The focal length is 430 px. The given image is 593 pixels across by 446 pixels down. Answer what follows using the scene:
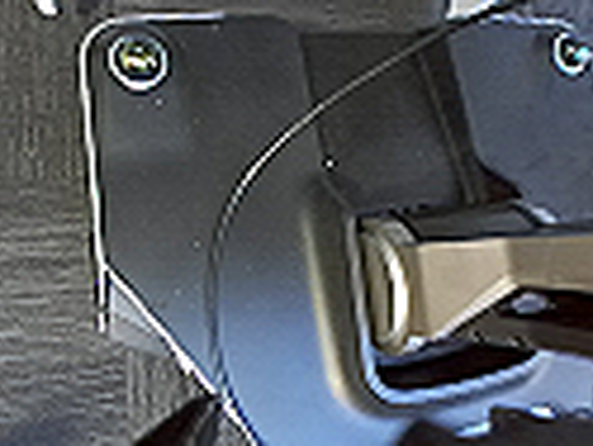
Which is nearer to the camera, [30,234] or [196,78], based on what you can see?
[196,78]

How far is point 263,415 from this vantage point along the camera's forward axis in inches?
15.01

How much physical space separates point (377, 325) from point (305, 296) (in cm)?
7.1

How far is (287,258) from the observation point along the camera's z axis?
415mm

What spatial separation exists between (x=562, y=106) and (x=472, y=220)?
0.974 ft

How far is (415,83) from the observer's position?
55.7 centimetres

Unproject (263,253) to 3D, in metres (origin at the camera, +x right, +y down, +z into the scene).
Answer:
(-0.032, 0.030, 0.410)

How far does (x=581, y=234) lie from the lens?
233 mm

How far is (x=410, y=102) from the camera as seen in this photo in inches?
21.46

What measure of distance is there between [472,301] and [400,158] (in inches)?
9.92

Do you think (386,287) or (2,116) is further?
(2,116)

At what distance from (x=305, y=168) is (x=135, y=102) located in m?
0.18

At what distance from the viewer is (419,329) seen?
0.34 metres

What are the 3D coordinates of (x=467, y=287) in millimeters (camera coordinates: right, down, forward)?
(118, 44, 299)

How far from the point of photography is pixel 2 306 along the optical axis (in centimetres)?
58.3

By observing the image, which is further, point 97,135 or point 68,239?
point 68,239

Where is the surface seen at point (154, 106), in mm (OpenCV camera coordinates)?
(-138, -112, 407)

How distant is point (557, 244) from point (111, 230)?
0.34 metres

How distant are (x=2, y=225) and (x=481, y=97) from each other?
0.67 meters

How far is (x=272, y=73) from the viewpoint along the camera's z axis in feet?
1.50

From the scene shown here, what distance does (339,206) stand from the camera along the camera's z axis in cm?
40.7
